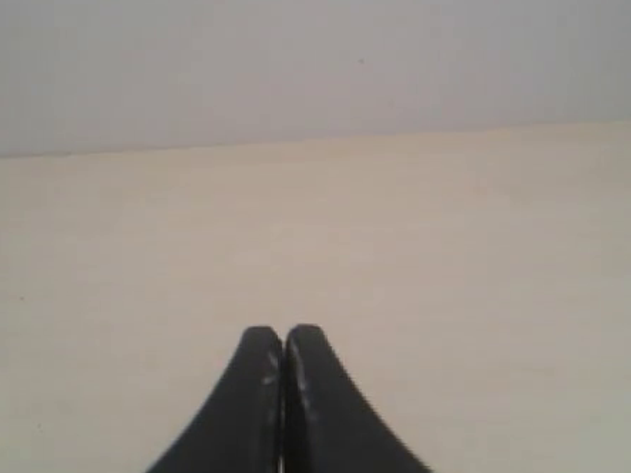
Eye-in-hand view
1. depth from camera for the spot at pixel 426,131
roughly 69.2 centimeters
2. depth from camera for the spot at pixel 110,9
roughly 60.3 centimeters
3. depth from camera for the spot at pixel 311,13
roughly 61.9 centimeters
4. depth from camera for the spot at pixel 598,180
roughly 60.3 centimeters
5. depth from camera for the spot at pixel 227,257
roughly 51.3 centimeters
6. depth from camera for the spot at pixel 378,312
roughly 46.1 centimeters
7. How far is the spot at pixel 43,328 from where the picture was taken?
roughly 44.8 centimeters
